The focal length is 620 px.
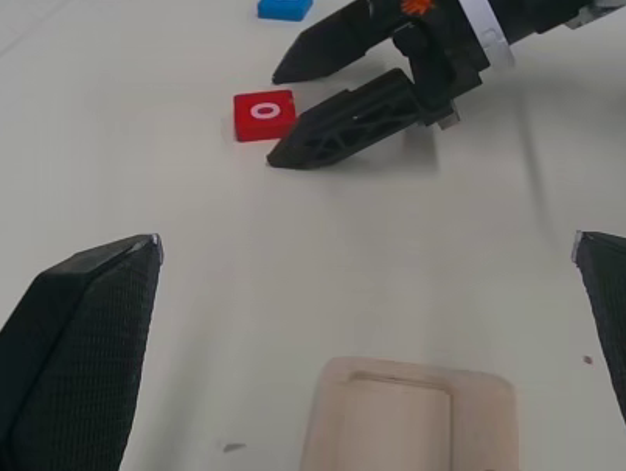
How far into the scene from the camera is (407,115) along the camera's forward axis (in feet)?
0.843

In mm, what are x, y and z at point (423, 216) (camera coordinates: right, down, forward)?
(46, -7, 255)

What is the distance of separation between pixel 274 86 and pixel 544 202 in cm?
15.9

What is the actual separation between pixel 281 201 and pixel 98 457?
19.4cm

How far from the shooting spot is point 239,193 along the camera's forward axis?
271mm

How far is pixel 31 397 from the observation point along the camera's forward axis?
63mm

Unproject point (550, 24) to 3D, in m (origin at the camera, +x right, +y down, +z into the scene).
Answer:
(0.098, -0.087, 0.246)

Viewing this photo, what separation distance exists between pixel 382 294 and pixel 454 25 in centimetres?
10.9

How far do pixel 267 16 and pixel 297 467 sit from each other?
1.003 ft

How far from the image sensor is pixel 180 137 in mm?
304

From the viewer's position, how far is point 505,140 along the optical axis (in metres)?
0.292

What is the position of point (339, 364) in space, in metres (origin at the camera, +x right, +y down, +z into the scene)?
(0.009, 0.042, 0.203)

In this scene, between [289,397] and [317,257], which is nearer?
[289,397]

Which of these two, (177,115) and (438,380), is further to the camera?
(177,115)

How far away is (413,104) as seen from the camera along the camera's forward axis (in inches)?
9.97

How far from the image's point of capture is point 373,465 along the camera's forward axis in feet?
0.583

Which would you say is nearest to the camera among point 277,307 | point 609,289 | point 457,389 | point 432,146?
point 609,289

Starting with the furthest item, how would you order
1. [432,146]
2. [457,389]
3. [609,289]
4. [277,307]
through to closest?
[432,146]
[277,307]
[457,389]
[609,289]

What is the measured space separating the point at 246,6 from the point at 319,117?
18.6 cm

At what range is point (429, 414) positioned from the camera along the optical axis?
0.618ft

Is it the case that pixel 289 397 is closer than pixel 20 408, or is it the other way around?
pixel 20 408

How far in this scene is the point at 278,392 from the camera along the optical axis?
0.200 metres

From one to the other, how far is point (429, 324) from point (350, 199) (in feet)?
0.234
